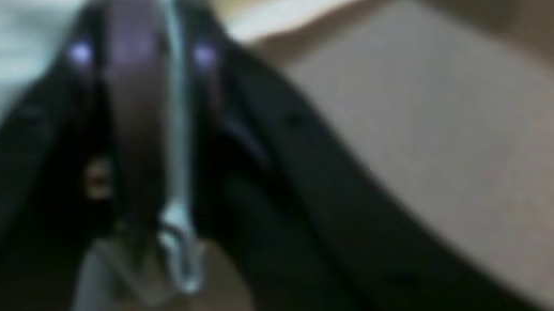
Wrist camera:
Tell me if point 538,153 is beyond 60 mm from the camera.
yes
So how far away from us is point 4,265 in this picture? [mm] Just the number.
61
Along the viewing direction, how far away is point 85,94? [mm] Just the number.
88
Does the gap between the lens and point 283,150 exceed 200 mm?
no
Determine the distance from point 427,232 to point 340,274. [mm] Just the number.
12
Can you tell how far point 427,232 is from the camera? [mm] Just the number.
70
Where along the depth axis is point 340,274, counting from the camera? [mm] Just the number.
64
